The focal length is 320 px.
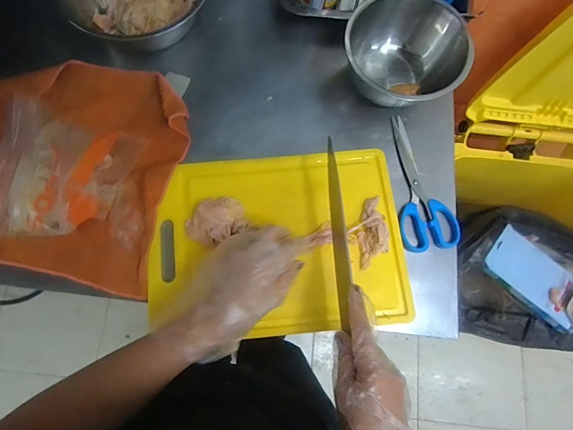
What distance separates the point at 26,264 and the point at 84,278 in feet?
0.277

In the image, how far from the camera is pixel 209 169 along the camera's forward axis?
459 millimetres

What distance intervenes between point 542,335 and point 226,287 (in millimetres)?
718

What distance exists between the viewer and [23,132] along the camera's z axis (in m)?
0.402

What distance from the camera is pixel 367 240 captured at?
44.9 cm

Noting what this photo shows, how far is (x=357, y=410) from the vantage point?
0.305 meters

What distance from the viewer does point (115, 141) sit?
39.4 centimetres

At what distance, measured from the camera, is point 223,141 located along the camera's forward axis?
48.5 centimetres

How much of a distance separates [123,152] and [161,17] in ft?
0.720

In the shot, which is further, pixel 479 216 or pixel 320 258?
pixel 479 216

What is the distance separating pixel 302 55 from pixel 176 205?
0.320 meters

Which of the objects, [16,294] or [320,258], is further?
[16,294]

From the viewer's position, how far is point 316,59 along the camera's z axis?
1.732 ft

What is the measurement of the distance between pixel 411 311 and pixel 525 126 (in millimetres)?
602

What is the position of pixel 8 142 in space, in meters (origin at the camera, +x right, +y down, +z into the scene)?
(-0.374, -0.098, 0.394)

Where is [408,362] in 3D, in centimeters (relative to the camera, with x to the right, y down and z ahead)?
(44.6, 55.1, 125.9)

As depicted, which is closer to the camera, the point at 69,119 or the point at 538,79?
the point at 69,119

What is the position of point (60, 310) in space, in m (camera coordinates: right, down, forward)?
(-0.875, 0.367, 1.156)

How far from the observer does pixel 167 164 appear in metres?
0.454

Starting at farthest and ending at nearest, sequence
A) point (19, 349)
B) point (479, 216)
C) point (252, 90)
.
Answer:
point (19, 349) → point (479, 216) → point (252, 90)

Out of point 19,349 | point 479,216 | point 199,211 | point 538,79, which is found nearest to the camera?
point 199,211

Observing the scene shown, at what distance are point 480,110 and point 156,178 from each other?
695 mm

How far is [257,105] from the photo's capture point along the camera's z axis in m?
0.507
